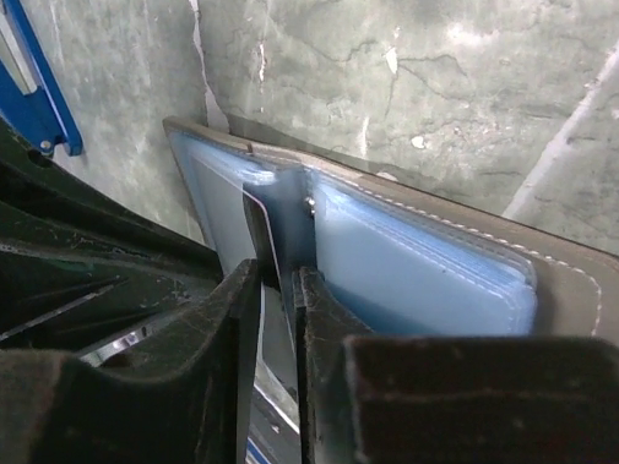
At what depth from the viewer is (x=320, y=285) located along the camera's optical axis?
0.389 feet

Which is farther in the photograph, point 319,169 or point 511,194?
point 319,169

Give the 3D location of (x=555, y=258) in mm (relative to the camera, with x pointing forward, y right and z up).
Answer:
(82, 41, -5)

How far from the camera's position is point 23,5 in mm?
329

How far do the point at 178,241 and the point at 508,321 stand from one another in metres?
0.129

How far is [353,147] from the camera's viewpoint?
11.8cm

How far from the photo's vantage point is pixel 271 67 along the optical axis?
13.1 cm

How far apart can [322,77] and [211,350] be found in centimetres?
7.1

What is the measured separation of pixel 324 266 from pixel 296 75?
52 mm

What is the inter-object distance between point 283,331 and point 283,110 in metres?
0.073

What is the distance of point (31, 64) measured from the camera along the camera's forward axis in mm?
339

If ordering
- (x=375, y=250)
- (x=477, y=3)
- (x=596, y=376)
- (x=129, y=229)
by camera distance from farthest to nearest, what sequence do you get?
1. (x=129, y=229)
2. (x=375, y=250)
3. (x=477, y=3)
4. (x=596, y=376)

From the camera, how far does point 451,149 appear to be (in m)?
0.096

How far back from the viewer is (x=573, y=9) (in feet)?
0.227

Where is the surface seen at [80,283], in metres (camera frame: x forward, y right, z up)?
(0.172, -0.083, -0.019)

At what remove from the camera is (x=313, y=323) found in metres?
0.093

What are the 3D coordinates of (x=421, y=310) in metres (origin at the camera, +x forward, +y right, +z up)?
(0.104, 0.024, -0.017)

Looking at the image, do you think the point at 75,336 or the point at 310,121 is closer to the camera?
the point at 310,121

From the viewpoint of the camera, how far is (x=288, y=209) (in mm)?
131

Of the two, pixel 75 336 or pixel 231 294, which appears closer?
pixel 231 294

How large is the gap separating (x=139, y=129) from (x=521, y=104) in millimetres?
198

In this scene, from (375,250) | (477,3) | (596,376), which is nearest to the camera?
(596,376)

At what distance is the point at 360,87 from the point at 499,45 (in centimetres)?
3.5
